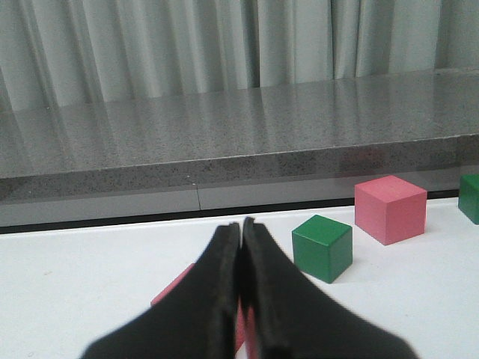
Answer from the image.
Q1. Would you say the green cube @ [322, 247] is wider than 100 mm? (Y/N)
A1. N

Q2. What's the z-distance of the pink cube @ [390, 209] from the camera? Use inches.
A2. 17.0

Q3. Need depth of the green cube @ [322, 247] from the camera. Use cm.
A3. 38.3

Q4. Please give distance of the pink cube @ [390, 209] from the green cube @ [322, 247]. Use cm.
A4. 10.7

